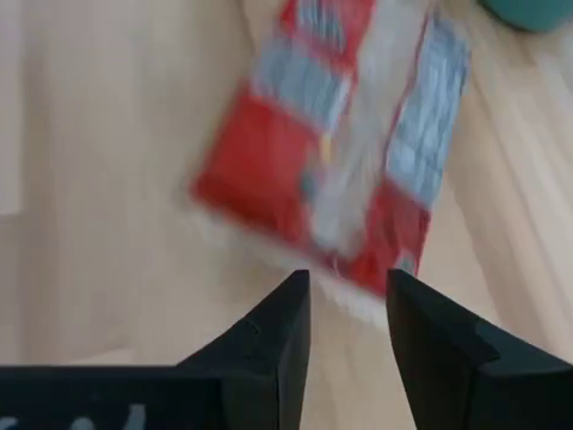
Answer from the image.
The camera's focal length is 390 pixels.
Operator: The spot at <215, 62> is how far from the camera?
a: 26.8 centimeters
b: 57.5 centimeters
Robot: a
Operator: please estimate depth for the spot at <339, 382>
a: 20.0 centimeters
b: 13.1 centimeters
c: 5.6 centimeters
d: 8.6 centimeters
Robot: a
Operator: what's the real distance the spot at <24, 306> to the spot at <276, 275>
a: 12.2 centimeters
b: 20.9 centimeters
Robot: a
